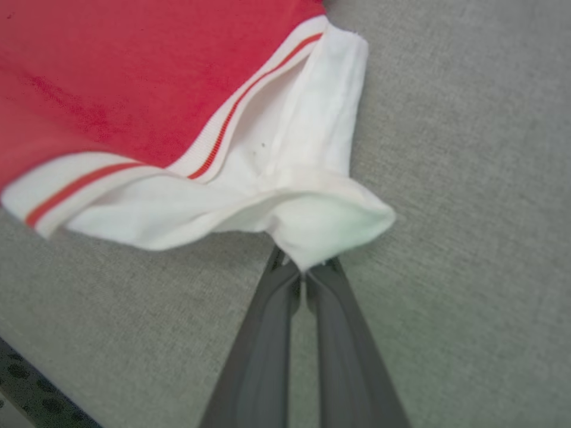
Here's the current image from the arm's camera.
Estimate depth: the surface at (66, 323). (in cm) about 11.4 centimeters
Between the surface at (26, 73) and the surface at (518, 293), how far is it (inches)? about 9.9 inches
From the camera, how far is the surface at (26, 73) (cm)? about 14.6 centimeters
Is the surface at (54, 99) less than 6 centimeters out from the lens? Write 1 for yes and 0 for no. 0
